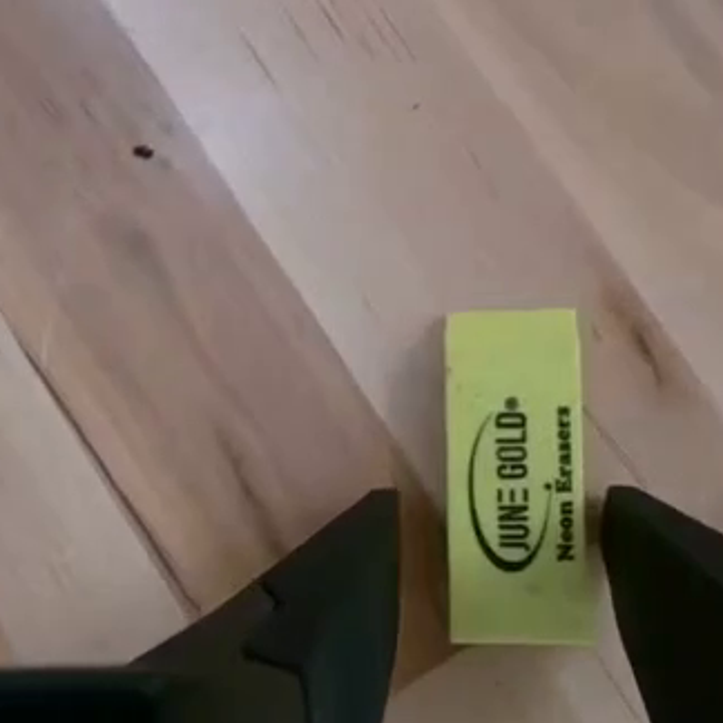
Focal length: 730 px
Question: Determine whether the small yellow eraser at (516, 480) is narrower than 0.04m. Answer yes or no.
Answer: yes

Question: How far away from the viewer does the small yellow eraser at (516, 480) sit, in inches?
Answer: 4.0in

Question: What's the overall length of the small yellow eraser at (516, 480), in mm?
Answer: 46mm

